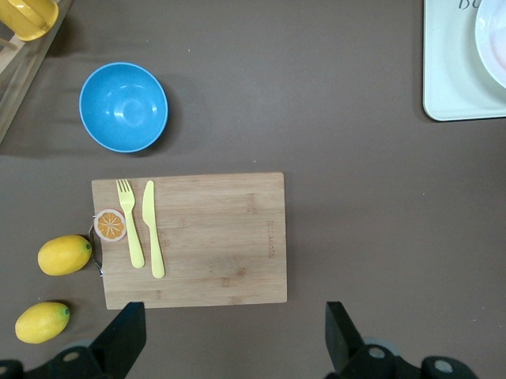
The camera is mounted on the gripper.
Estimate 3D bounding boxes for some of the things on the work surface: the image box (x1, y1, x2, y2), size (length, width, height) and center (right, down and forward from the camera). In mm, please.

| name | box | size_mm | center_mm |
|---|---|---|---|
| yellow lemon | [38, 235, 92, 276] | [74, 60, 56] | [-313, 107, 524] |
| blue bowl | [79, 62, 168, 152] | [132, 129, 49] | [-202, -129, 499] |
| yellow lemon | [15, 302, 70, 343] | [72, 60, 56] | [-361, 227, 538] |

